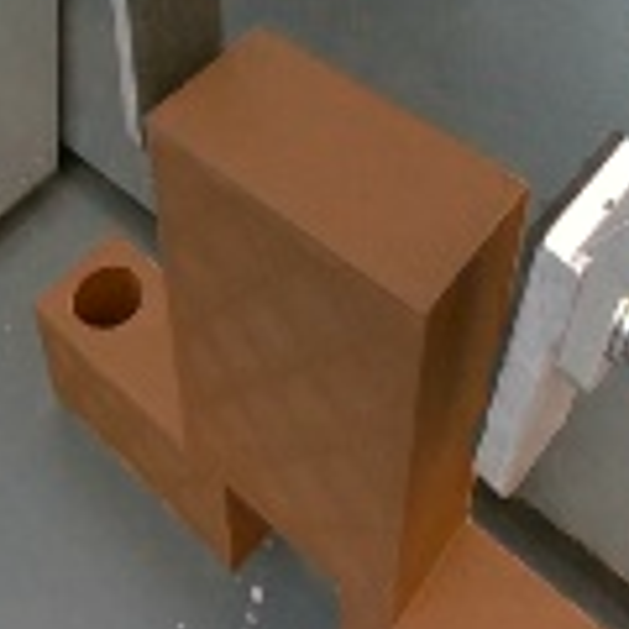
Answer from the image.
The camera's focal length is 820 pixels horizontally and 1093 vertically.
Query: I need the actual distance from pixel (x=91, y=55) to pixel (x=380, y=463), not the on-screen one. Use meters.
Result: About 0.20 meters, straight-line.
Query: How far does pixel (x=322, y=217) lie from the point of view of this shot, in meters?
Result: I'd estimate 0.13 meters.
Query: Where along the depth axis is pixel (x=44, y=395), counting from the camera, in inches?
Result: It's 10 inches away.
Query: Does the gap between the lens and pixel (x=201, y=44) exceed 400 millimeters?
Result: no
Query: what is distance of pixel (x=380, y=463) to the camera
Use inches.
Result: 6 inches from the camera.
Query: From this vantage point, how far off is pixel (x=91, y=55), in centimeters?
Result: Depth: 29 centimeters.
